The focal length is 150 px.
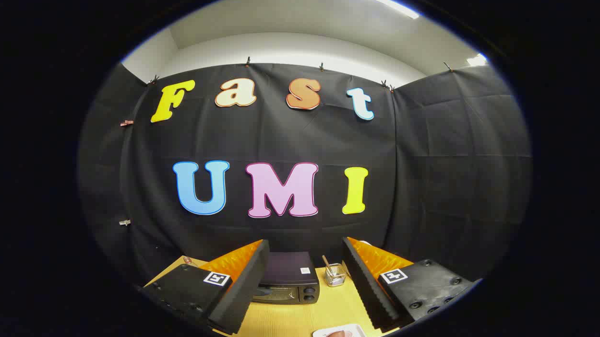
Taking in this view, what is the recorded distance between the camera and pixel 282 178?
0.696 m

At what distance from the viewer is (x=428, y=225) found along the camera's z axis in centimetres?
58.8

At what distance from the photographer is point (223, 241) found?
0.626 metres

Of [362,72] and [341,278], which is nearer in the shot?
[341,278]

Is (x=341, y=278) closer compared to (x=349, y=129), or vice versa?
(x=341, y=278)

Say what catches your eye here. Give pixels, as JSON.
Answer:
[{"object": "wooden table", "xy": [293, 319]}]

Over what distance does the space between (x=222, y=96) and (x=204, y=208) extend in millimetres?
660

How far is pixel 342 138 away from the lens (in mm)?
758

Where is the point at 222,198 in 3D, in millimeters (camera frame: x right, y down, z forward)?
(-361, 159, 640)

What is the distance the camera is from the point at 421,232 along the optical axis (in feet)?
2.037

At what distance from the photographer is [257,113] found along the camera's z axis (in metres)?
0.686

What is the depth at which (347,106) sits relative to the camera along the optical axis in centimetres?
77.4

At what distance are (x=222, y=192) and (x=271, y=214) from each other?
10.24 inches

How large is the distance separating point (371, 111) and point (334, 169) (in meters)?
0.485

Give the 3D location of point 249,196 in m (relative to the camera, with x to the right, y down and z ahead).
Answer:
(-0.230, 0.143, 0.665)

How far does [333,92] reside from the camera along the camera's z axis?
0.762 metres

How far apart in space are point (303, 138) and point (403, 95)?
0.801 metres
